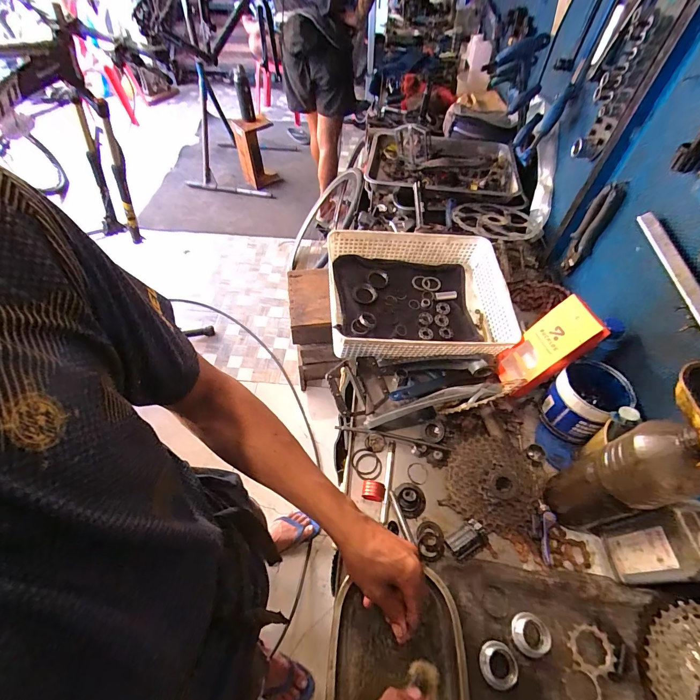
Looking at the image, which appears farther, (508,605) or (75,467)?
(508,605)

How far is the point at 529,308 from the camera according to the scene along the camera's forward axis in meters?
0.758

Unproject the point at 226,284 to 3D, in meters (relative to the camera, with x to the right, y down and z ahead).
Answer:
(-0.704, -0.374, 2.006)

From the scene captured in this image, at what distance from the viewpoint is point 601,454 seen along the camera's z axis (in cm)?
41.7

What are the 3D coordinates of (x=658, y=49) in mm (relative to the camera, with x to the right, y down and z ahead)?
(449, -438, 512)

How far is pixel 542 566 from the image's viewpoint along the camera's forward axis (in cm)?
47.7

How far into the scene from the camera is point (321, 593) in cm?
115.5

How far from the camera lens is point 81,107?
1091mm

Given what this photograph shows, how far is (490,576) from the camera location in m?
0.473

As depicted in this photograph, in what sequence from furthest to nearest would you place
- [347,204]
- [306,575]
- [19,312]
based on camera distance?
[347,204] → [306,575] → [19,312]

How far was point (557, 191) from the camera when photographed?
789mm

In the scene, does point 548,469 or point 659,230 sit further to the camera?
point 548,469

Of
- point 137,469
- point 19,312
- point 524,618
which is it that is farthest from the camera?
point 524,618

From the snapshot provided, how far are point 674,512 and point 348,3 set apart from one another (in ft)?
7.243

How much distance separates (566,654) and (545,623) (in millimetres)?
36

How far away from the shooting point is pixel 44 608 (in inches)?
7.11

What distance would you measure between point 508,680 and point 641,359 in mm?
449

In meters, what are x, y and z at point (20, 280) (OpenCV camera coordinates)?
(-0.188, -0.040, 0.200)

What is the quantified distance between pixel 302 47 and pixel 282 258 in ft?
3.219

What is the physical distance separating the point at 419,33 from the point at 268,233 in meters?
1.313

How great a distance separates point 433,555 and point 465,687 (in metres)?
0.136

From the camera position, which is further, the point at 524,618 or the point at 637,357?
the point at 637,357

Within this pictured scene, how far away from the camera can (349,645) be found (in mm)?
439
